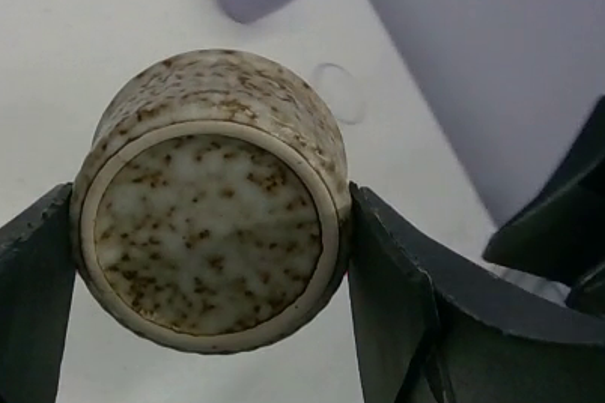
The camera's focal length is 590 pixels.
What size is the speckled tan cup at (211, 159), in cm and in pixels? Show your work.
Actual size ≈ 7.3 cm
Edge pixels: (211, 50), (211, 352)
Size in pixels = 352 - 50 = 302 px
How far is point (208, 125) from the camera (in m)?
0.121
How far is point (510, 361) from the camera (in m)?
0.062
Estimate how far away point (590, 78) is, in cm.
70.5
